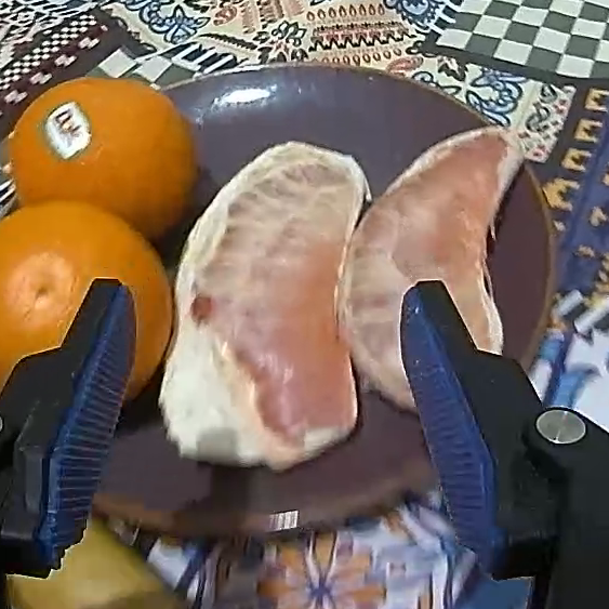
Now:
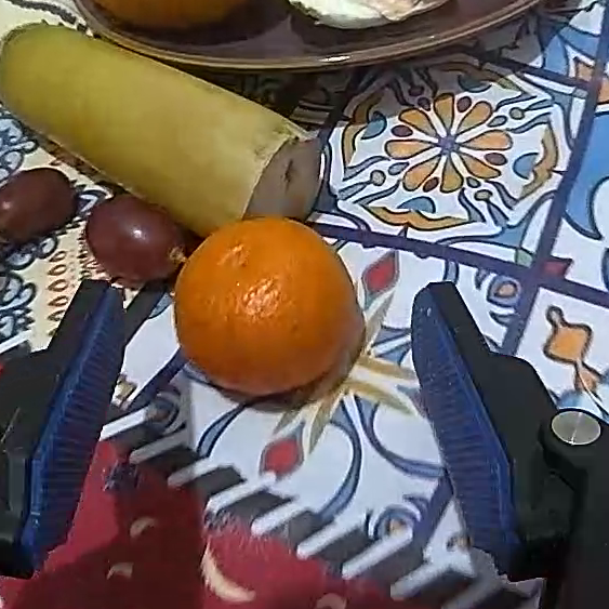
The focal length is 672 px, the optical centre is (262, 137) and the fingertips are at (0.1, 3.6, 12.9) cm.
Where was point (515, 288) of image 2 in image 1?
out of view
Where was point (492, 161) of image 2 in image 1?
out of view
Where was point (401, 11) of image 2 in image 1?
[287, 461]
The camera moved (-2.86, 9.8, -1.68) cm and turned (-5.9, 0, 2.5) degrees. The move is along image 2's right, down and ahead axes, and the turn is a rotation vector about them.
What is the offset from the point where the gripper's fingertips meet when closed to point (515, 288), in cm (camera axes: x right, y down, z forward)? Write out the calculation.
In image 1: out of view, so can't triangulate
Estimated depth ≈ 13.6 cm
Right of the camera ≈ 5.5 cm
Down from the camera ≈ 3.3 cm
Offset = (right, down, depth) − fingertips = (5.5, 3.3, 13.6) − (0.1, 3.6, 12.9) = (5.4, -0.3, 0.7) cm
Between the fingers? no
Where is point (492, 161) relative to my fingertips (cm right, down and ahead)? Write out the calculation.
In image 1: out of view, so can't triangulate
Estimated depth ≈ 16.1 cm
Right of the camera ≈ 5.7 cm
Down from the camera ≈ 0.6 cm
Offset = (right, down, depth) − fingertips = (5.7, 0.6, 16.1) − (0.1, 3.6, 12.9) = (5.6, -3.0, 3.2) cm
Between the fingers? no
